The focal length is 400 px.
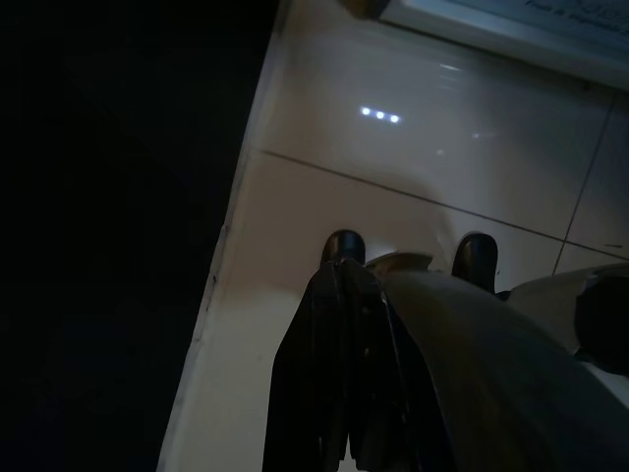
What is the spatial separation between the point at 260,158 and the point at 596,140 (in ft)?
1.712

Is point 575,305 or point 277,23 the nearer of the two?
point 575,305

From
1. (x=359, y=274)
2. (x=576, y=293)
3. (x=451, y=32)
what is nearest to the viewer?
(x=359, y=274)

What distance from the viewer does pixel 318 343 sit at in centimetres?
7.5

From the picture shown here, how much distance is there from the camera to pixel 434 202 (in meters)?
0.607

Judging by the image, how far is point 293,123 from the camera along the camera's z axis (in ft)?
1.873

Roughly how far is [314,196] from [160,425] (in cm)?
39.8

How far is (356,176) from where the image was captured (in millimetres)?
592

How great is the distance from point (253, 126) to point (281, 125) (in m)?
0.040

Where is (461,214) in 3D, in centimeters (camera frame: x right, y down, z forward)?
(22.0, -3.0, 61.1)

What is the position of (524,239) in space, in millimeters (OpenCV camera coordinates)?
(321, 7, 619)

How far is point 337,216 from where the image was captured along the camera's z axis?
59.6 cm

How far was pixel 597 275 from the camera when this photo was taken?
30.6 centimetres

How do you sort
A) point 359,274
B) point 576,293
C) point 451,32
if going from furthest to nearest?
1. point 451,32
2. point 576,293
3. point 359,274

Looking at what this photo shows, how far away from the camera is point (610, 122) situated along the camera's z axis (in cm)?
62.2

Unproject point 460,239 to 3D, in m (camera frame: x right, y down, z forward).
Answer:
(0.220, 0.007, 0.616)

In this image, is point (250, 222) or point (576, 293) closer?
point (576, 293)

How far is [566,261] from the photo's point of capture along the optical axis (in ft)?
2.095

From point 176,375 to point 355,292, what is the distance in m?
0.560

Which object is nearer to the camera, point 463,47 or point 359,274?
point 359,274

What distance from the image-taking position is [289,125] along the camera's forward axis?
22.45 inches

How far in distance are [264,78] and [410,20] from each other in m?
0.210

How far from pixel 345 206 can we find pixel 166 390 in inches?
14.54
